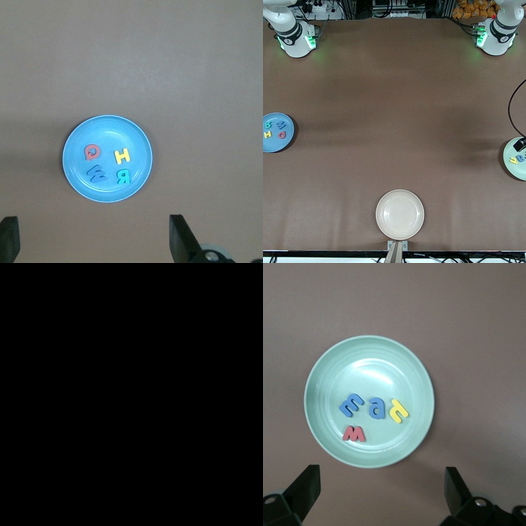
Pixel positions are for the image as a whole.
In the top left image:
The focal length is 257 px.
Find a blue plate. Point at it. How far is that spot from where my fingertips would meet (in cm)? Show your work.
Where the fingertips would meet: at (95, 219), depth: about 16.4 cm
Blue plate: at (107, 131), depth: about 56.9 cm
Forward = object depth - fingertip depth = 56.9 - 16.4 = 40.5 cm
Right of the fingertips: about 0.1 cm
Down from the fingertips: about -4.7 cm
Distance = sqrt(forward^2 + right^2 + down^2) = sqrt(40.5^2 + 0.1^2 + (-4.7)^2) = 40.8 cm
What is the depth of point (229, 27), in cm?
56.0
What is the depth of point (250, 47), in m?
0.57
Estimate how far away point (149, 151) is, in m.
0.56
